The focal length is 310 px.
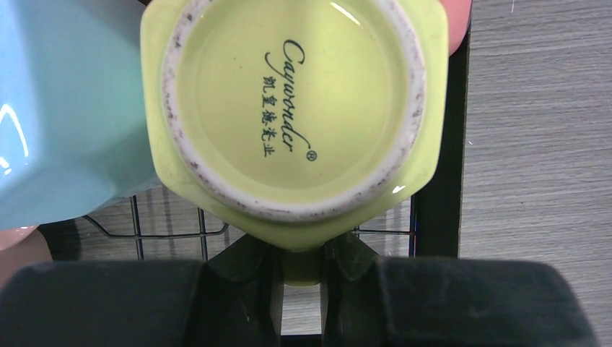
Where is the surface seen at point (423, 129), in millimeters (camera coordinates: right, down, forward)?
(30, -12, 80)

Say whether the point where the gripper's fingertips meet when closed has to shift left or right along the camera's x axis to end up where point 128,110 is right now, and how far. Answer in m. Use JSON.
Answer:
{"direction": "left", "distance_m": 0.043}

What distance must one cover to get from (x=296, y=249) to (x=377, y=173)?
3.2cm

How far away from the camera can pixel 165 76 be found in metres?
0.07

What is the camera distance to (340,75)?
3.03 inches

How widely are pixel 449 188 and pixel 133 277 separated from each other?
0.438 ft

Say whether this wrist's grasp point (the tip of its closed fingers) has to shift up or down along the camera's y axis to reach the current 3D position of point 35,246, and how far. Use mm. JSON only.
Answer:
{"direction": "down", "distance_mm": 20}

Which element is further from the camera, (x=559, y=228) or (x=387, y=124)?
(x=559, y=228)

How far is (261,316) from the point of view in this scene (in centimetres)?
7.2

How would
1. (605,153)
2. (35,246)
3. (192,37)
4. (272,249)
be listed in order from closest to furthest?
(192,37)
(272,249)
(35,246)
(605,153)

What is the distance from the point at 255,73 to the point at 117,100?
0.04 metres

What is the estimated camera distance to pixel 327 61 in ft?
0.25

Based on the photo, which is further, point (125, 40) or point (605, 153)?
point (605, 153)

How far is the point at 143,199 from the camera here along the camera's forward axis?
7.82 inches

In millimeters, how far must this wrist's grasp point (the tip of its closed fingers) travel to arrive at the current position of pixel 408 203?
88

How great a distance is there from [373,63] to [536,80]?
0.17 metres

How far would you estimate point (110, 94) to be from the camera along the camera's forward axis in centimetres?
7.4

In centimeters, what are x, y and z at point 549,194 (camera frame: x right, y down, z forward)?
(16.1, 1.2, 20.4)

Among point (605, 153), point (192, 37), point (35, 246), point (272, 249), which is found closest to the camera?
point (192, 37)

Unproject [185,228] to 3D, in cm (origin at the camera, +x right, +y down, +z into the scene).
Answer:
(-7.8, 3.4, 20.1)

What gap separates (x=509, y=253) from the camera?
8.29 inches

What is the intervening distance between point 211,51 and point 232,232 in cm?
14.6

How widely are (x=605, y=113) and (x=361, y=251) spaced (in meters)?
0.21

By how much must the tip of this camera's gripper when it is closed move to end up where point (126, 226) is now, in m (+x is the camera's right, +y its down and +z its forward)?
(-0.113, 0.015, 0.051)

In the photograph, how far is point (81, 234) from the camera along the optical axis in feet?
0.66

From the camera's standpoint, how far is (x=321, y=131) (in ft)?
0.26
